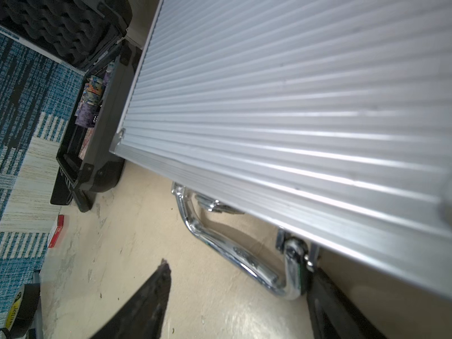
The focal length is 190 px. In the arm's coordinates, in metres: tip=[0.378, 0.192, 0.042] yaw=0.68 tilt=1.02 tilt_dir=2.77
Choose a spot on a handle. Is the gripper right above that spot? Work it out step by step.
Handle: pixel (287, 286)
Going straight down, the gripper lands at: (263, 272)
Offset right in the image ≈ 0.017 m
Offset up in the image ≈ -0.005 m
Image right, in the arm's axes = (cos(yaw), sin(yaw)) = (cos(0.68), sin(0.68)) = (0.778, 0.629)
Image up, in the arm's axes = (-sin(yaw), cos(yaw)) = (-0.629, 0.778)
Move = offset right × image right + offset up × image up = 0.017 × (0.778, 0.629) + (-0.005) × (-0.629, 0.778) = (0.016, 0.007) m
Target = tip + move = (0.378, 0.192) + (0.016, 0.007) = (0.394, 0.199) m
Distance to move = √(0.016² + 0.007²) = 0.017 m
Lined up (within 0.02 m)? 0.017 < 0.02, so yes
